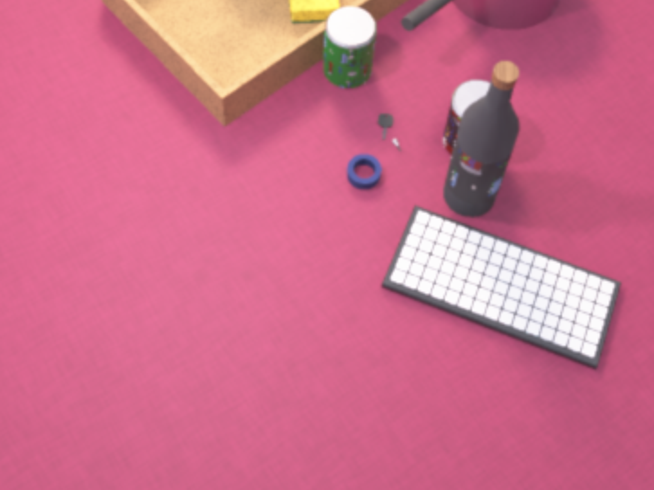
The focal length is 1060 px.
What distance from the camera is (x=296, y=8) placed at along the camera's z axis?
5.219 feet

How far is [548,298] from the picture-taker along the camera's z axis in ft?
4.65

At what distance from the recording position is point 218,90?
147.4cm

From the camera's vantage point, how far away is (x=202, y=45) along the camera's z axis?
5.232 feet

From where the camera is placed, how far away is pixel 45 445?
4.369 ft

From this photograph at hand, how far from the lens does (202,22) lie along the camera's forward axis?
63.55 inches

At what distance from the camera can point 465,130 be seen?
4.341 ft

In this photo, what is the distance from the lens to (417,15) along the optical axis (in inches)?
57.50
